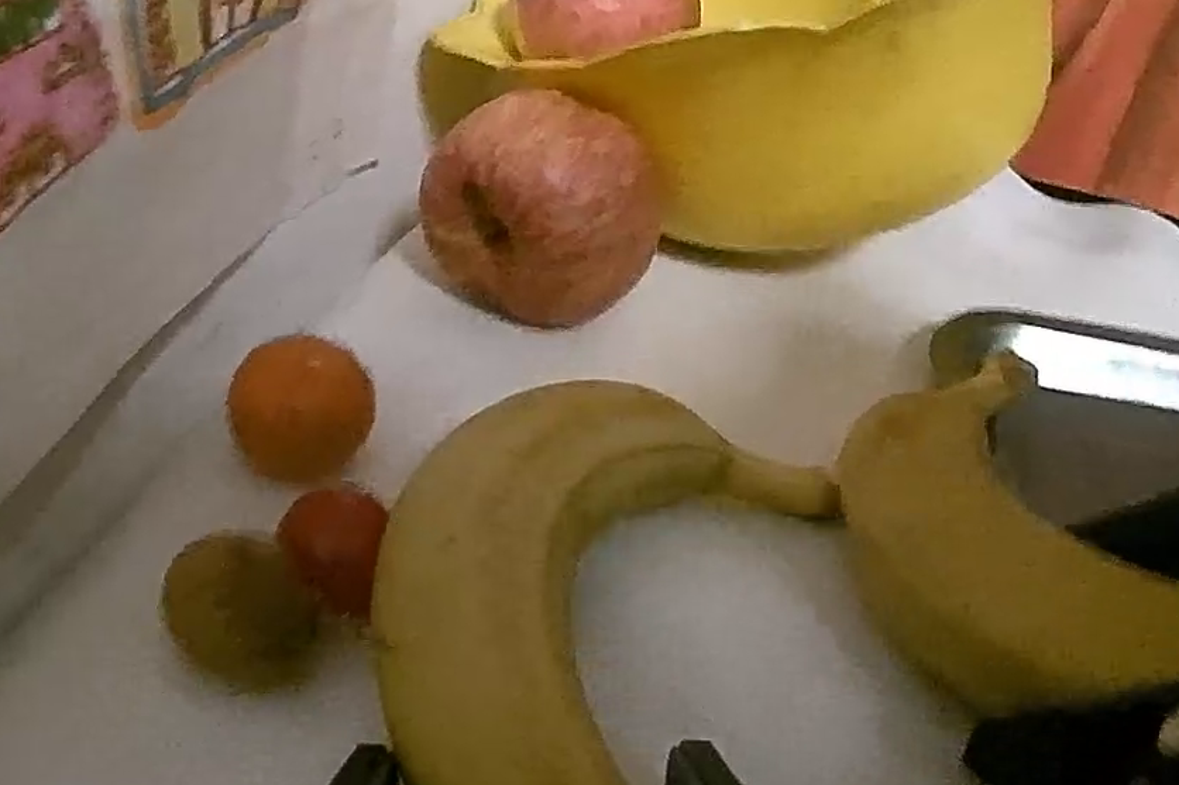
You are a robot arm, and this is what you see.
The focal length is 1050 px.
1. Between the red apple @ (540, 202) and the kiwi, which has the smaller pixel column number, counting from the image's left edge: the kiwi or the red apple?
the kiwi
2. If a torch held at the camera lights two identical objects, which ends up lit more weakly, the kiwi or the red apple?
the red apple
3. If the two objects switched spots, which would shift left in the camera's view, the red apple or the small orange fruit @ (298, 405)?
the red apple
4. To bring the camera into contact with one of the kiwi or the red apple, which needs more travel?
the red apple
